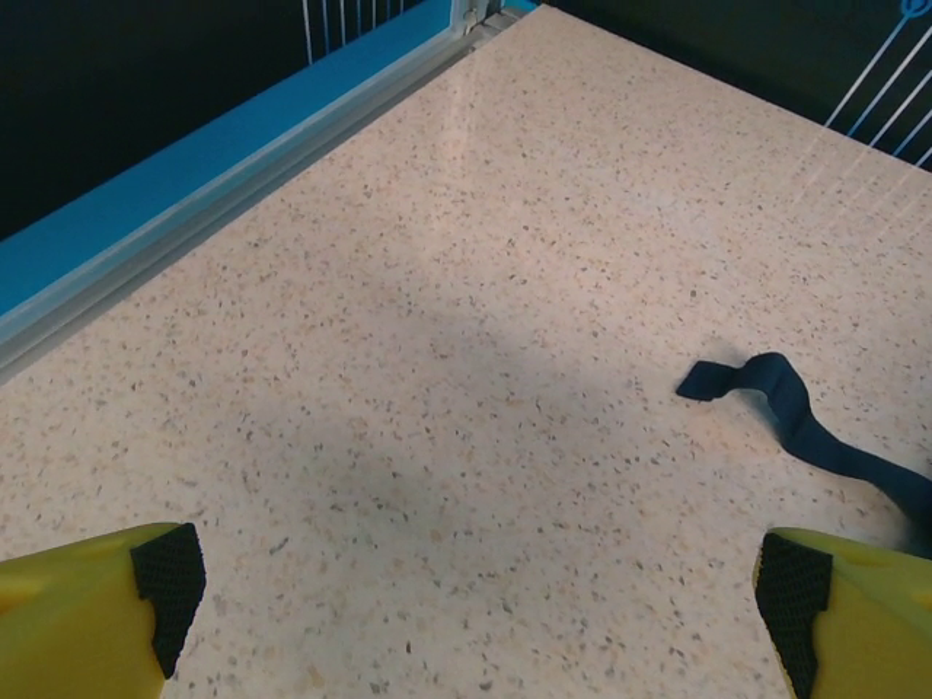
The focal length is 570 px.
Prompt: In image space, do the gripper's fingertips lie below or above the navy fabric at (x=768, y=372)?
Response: The gripper's fingertips appear below the navy fabric at (x=768, y=372) in the photo.

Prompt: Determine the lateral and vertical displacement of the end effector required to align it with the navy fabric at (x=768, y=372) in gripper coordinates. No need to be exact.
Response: To line the gripper up with the navy fabric at (x=768, y=372) in its own frame, it should move 13 cm to the right and 5 cm down.

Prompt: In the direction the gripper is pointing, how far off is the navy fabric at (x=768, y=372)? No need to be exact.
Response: Estimated 15 cm.

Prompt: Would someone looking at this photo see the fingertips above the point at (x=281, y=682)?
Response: Yes.

